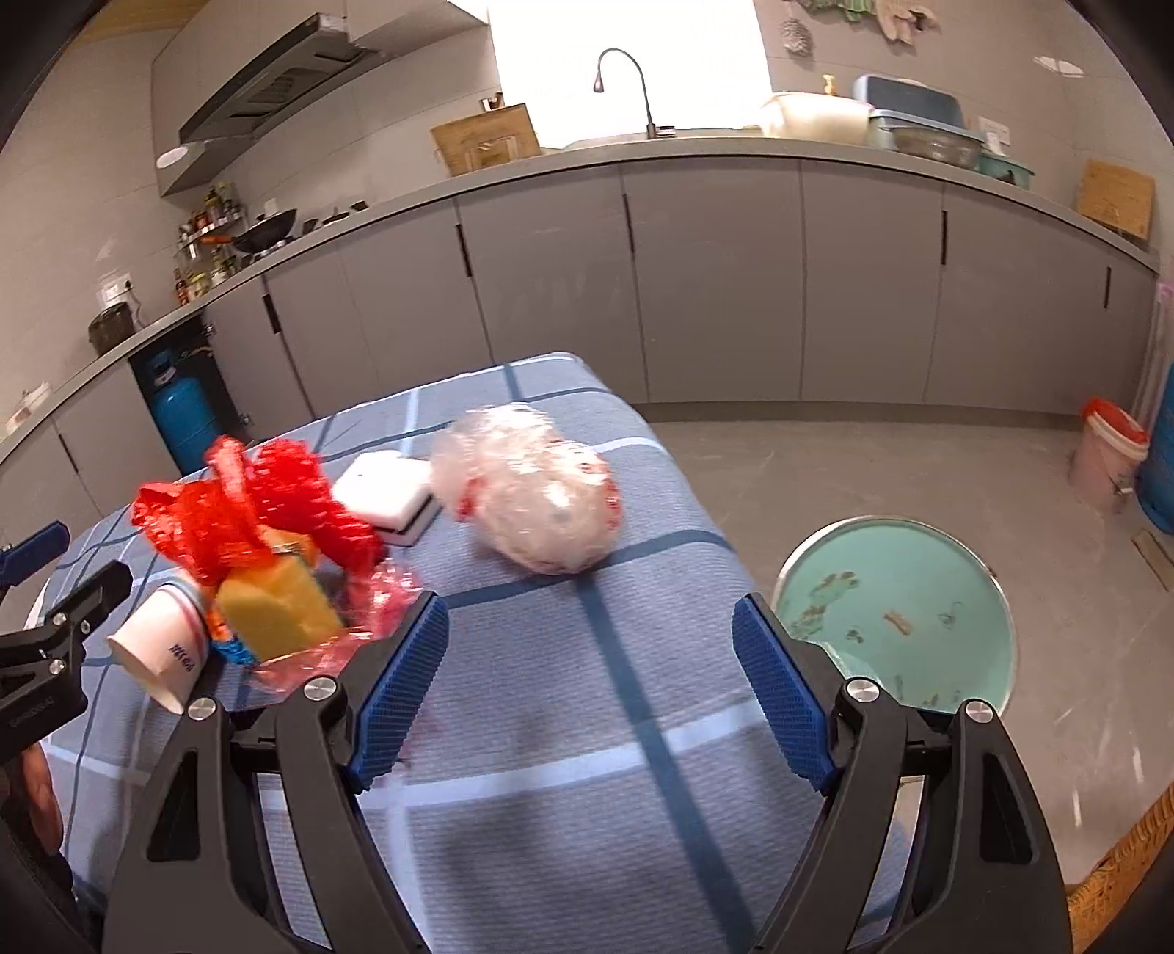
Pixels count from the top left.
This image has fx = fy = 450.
Which way in the image should the yellow sponge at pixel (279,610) be dragged so it ends up nearer the pink cellophane wrapper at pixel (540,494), right or left? right
If I tell you to grab whichever is farther right in the image, which do you take, the yellow sponge or the pink cellophane wrapper? the pink cellophane wrapper
